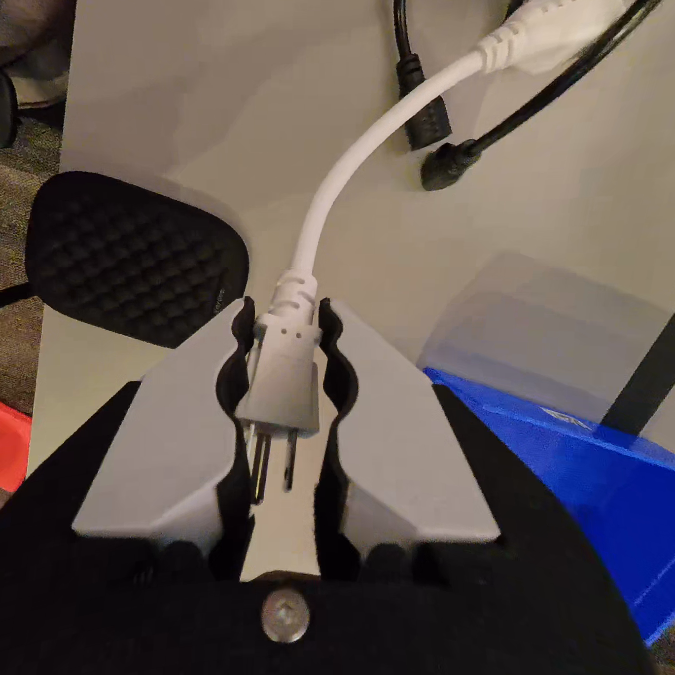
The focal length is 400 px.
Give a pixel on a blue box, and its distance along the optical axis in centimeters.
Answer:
(609, 488), 49.0 centimeters

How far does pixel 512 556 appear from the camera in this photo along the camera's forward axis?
2.53 inches

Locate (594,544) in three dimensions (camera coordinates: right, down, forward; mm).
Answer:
(282, 235, 493)

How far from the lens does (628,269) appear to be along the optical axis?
408 mm

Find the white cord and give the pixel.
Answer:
[344, 165]

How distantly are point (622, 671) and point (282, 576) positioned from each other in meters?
0.45

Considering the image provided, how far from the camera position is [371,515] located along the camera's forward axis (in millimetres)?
68

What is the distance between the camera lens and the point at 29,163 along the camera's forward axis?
0.95 m

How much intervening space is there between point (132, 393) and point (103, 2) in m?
0.35

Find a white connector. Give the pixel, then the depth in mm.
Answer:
[552,27], 178 mm

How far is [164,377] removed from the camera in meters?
0.09

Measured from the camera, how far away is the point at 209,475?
68 mm

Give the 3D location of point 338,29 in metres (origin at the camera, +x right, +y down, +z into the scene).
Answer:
(-0.003, -0.233, 0.307)

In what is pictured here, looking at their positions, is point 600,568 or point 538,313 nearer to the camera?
point 600,568

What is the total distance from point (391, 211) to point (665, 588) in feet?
1.45

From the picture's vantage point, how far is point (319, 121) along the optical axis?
32.5 cm

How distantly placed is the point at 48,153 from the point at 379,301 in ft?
3.56

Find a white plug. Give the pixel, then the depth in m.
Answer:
[283,376], 0.116 m

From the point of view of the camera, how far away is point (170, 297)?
331 millimetres
